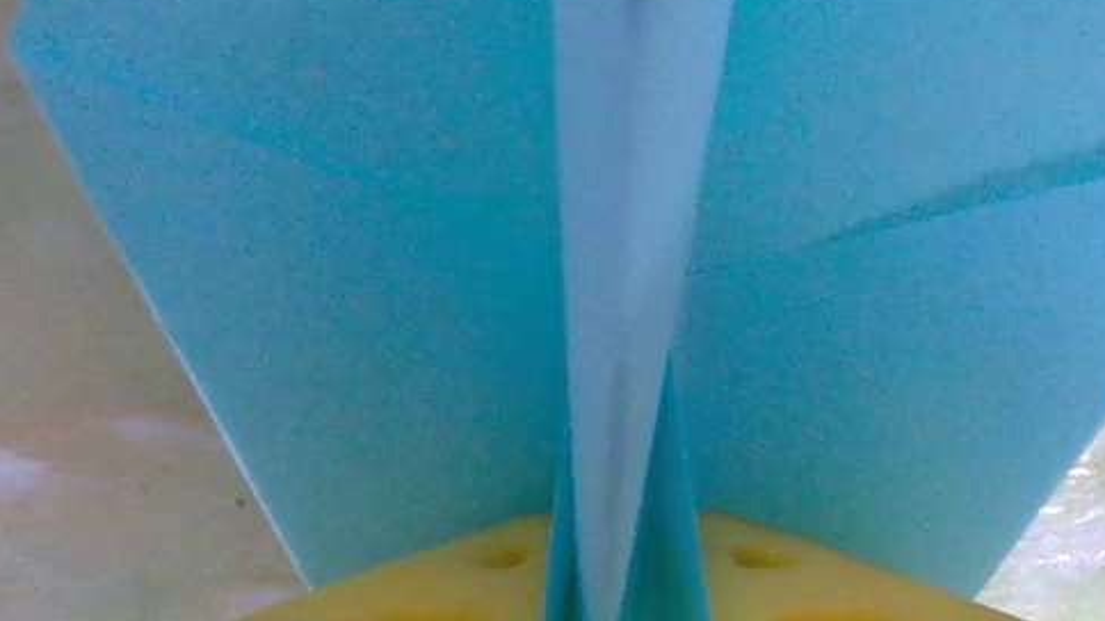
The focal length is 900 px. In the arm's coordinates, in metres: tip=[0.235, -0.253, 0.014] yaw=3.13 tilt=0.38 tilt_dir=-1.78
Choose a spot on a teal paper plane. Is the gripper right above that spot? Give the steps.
Teal paper plane: pixel (343, 128)
Going straight down, the gripper lands at: (629, 501)
Offset right in the image ≈ -0.027 m
Offset up in the image ≈ 0.039 m
Image right, in the arm's axes = (cos(yaw), sin(yaw)) = (cos(3.13), sin(3.13)) = (-1.000, 0.012)
Image up, in the arm's axes = (-sin(yaw), cos(yaw)) = (-0.012, -1.000)
Move = offset right · image right + offset up · image up = -0.027 · (-1.000, 0.012) + 0.039 · (-0.012, -1.000) = (0.027, -0.039) m
New position = tip + move = (0.235, -0.253) + (0.027, -0.039) = (0.262, -0.292) m
Length of the move = √(0.027² + (-0.039)²) = 0.047 m
Lined up (within 0.02 m)? 0.047 ≥ 0.02, so no
